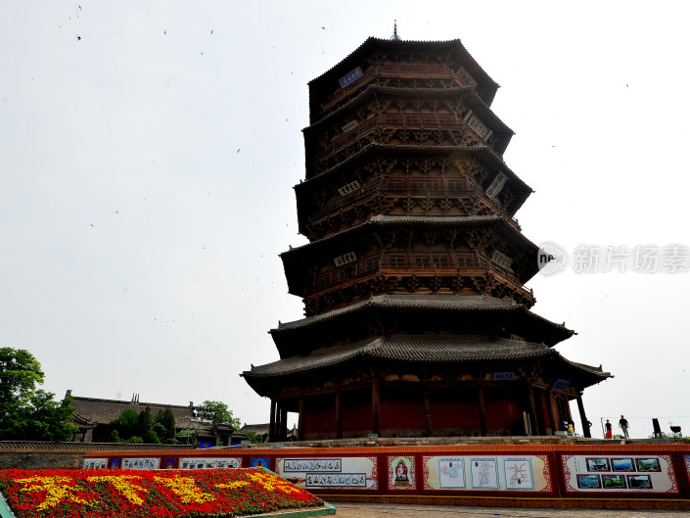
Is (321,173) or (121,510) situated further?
(321,173)

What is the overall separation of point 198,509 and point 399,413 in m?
11.7

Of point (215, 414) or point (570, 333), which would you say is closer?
point (570, 333)

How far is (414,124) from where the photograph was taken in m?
26.2

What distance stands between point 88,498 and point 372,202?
750 inches

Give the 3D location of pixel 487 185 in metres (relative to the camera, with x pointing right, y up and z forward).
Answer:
(8.88, 4.56, 26.69)

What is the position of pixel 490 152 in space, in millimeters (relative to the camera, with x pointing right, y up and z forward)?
(8230, 6015, 24243)

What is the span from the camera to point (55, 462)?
3559 centimetres

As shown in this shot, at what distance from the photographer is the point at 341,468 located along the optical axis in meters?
13.7

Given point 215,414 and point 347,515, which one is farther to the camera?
point 215,414

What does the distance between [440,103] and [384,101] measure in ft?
11.6

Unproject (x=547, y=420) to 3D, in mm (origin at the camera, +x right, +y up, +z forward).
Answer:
(9386, -7449, 19823)

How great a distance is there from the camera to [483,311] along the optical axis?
63.1 ft

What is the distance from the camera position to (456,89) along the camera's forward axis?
25869 millimetres

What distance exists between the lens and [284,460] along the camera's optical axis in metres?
14.7

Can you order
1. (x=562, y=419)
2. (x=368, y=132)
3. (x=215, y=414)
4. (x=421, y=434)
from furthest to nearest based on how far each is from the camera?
1. (x=215, y=414)
2. (x=368, y=132)
3. (x=562, y=419)
4. (x=421, y=434)

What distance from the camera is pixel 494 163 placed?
995 inches

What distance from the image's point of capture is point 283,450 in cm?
1497

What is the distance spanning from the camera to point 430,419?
17497mm

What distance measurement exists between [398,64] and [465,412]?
22.2 meters

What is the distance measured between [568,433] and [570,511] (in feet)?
23.3

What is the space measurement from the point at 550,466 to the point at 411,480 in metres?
3.81

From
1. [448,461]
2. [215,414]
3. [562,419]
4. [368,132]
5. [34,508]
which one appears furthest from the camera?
[215,414]
